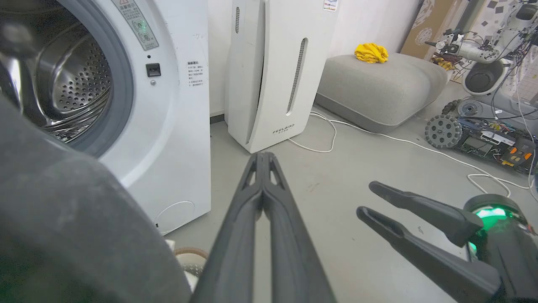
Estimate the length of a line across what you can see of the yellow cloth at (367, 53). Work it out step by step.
Physical size ~ 19.3 cm
Edge pixels: (354, 53), (387, 53)
Size in pixels = 387 - 354 = 33 px
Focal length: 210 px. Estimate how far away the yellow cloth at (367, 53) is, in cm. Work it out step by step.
Distance from the camera = focal length * physical size / size in pixels = 210 * 19.3 / 33 = 122.8 cm
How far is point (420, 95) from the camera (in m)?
1.197
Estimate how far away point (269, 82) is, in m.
0.745
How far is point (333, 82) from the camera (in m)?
1.306
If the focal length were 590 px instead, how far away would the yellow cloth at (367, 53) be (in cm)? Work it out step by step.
Distance from the camera = focal length * physical size / size in pixels = 590 * 19.3 / 33 = 345.1 cm
